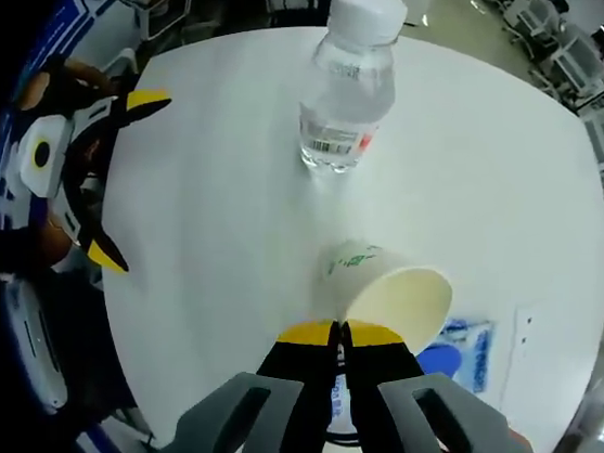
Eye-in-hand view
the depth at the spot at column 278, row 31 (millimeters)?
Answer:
258 millimeters.
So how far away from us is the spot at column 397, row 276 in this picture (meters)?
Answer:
0.100 meters.
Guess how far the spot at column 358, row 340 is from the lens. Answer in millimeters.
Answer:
87 millimeters.
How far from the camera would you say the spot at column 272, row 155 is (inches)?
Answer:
9.2 inches.
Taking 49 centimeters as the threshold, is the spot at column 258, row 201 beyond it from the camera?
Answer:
No.
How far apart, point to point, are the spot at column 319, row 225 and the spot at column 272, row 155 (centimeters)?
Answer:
8.9 centimeters.
